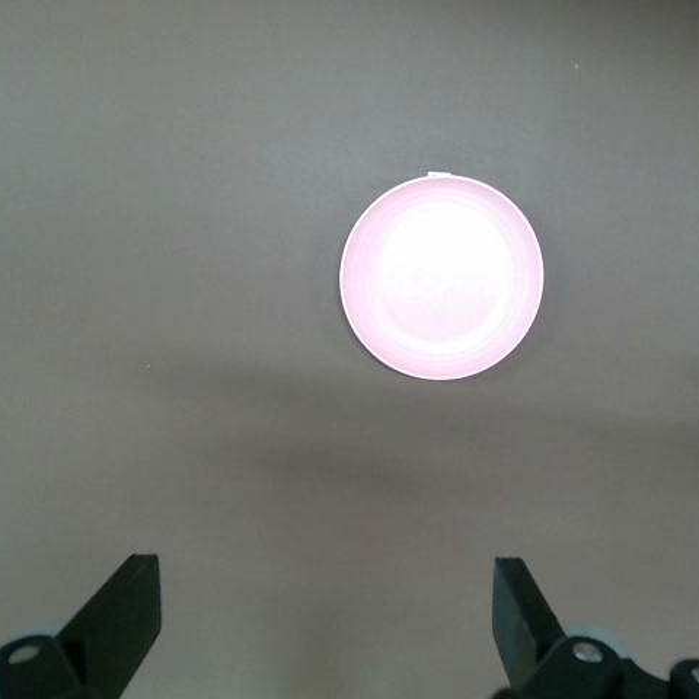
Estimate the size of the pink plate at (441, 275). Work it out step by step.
Actual size ~ 19.9 cm
Edge pixels: (368, 350), (514, 204)
Size in pixels = sqrt((514 - 368)**2 + (350 - 204)**2) = 206 px
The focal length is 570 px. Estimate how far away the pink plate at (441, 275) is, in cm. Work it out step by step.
Depth = focal length * actual size / size in pixels = 570 * 19.9 / 206 = 55.1 cm
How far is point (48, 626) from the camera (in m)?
0.631
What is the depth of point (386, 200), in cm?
54.1
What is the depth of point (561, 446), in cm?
59.5
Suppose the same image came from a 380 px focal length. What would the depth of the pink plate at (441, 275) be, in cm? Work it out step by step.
Depth = focal length * actual size / size in pixels = 380 * 19.9 / 206 = 36.7 cm
